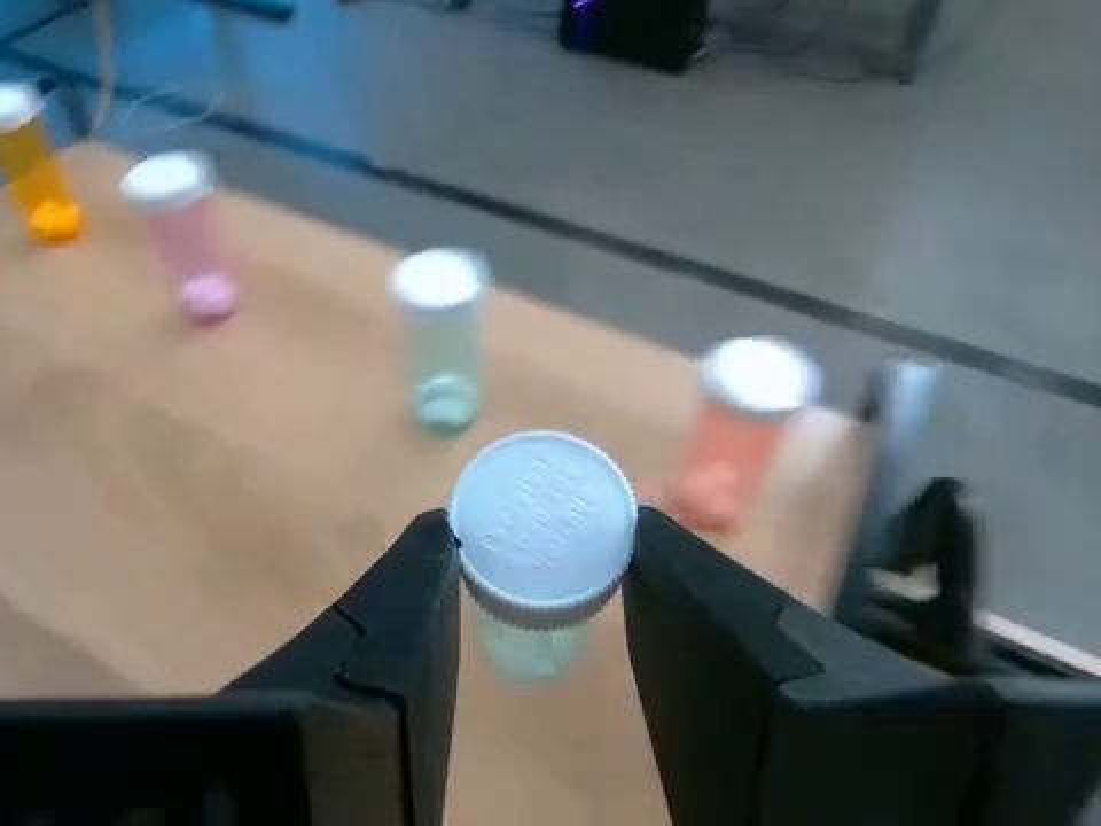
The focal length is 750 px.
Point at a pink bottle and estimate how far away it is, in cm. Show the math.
Location: (180, 230)
Edges: (155, 155), (235, 305)
Size in pixels = √((235 − 155)² + (305 − 155)²) = 170 px
True size ≈ 6.4 cm
Depth = focal length × true size ÷ size in pixels = 750 × 6.4 ÷ 170 = 28.2 cm
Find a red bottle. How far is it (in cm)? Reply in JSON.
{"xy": [739, 430], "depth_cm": 20.1}
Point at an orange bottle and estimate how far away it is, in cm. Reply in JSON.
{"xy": [19, 147], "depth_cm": 30.0}
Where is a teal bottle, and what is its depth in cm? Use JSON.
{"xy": [441, 343], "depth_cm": 23.0}
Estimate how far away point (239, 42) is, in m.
2.735
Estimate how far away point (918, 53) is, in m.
2.492
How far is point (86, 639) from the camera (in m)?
0.213
